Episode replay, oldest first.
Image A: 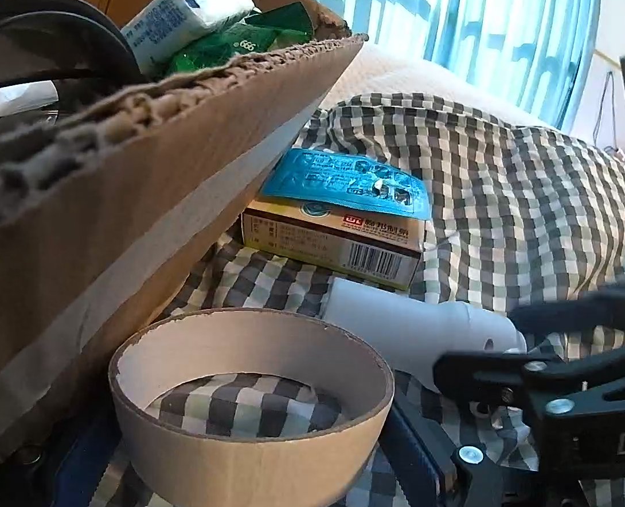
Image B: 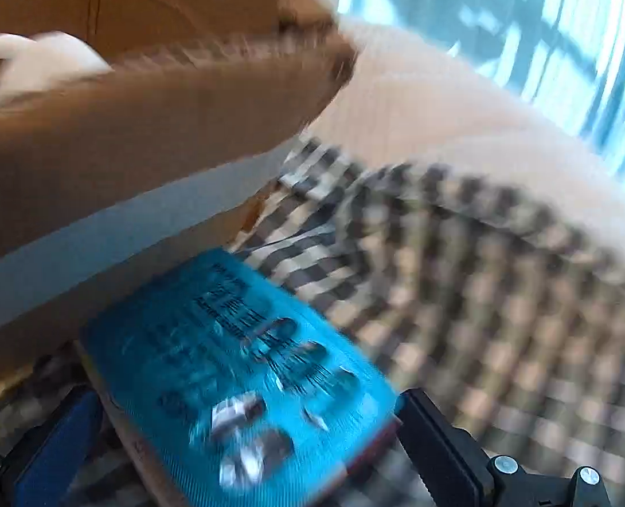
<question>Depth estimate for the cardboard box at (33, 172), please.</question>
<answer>About 4.7 centimeters.</answer>
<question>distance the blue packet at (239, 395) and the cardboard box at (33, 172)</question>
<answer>They're about 8.1 centimeters apart.</answer>
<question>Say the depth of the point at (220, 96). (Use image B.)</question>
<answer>I'd estimate 7.3 centimeters.</answer>
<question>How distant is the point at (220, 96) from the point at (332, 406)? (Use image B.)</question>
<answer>Roughly 8.8 centimeters in a straight line.</answer>
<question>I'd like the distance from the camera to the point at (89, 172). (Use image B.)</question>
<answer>Maybe 5.9 centimeters.</answer>
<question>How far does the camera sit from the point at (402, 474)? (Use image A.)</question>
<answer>I'd estimate 7.9 centimeters.</answer>
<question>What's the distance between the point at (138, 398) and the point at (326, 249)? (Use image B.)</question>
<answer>Approximately 11.5 centimeters.</answer>
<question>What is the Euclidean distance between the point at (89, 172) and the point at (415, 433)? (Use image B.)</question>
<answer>About 10.4 centimeters.</answer>
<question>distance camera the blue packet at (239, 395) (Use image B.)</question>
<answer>Close to 9.7 centimeters.</answer>
